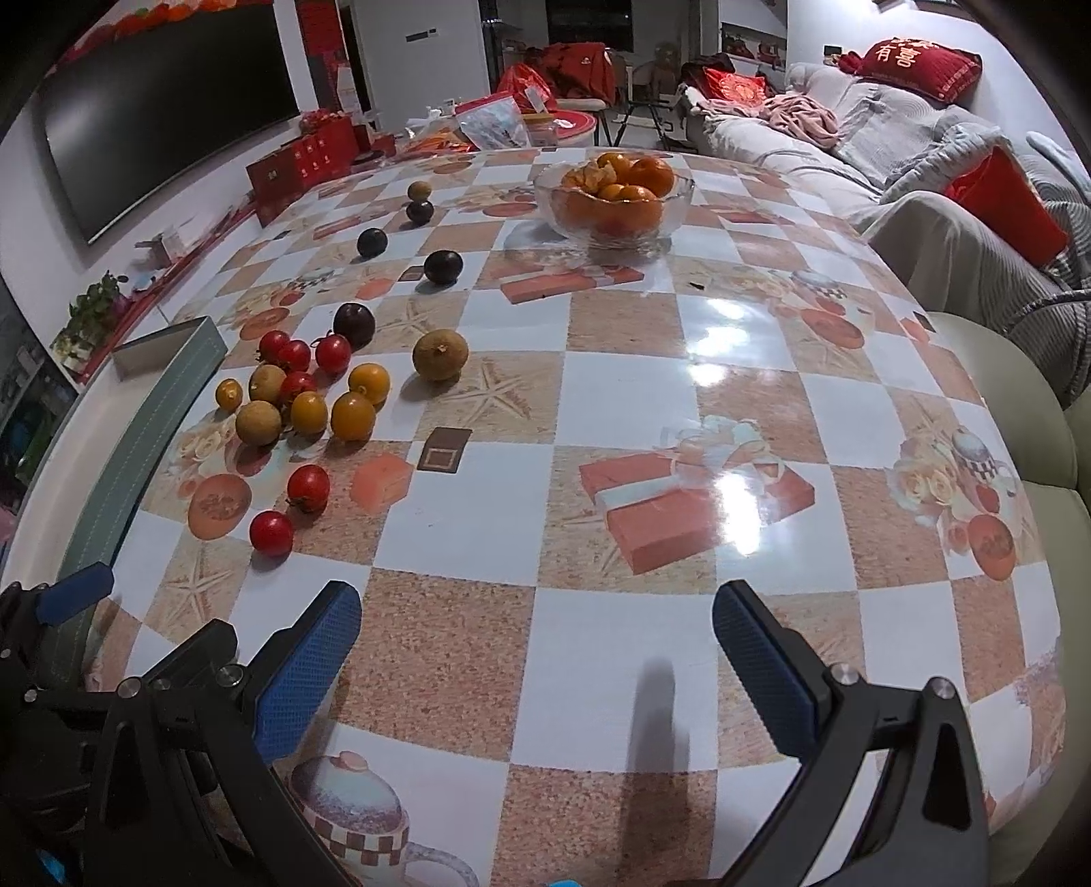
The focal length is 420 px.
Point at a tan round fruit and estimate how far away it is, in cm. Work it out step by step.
Position in the image: (441, 352)
Edges: (414, 364), (468, 346)
Size in the image = sqrt((468 - 414)^2 + (364 - 346)^2) = 57 px
Actual size: about 2.8 cm
Distance = focal length * actual size / size in the image = 420 * 2.8 / 57 = 20.6 cm
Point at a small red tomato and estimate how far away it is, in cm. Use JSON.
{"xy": [308, 484], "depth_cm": 16.0}
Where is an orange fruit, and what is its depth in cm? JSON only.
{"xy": [369, 380], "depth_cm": 19.3}
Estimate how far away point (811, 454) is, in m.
0.164
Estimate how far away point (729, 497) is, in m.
0.157
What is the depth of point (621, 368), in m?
0.203
